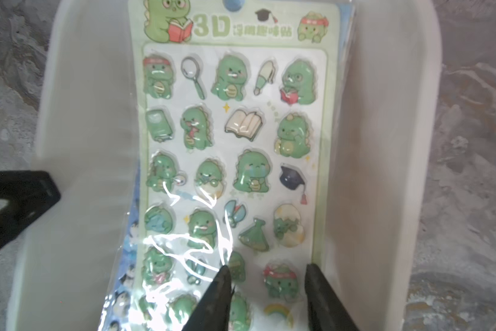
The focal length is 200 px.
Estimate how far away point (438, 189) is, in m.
0.127
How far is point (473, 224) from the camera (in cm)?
12.3
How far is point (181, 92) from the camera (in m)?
0.094
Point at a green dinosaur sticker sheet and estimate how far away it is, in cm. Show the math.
Position in the image: (237, 74)
Opposite edges: (140, 161), (328, 170)
Size in the image = sqrt((328 - 140)^2 + (170 - 161)^2) = 188 px
True size ≈ 9.0 cm
Depth = focal length * true size / size in the image = 200 * 9.0 / 188 = 9.6 cm
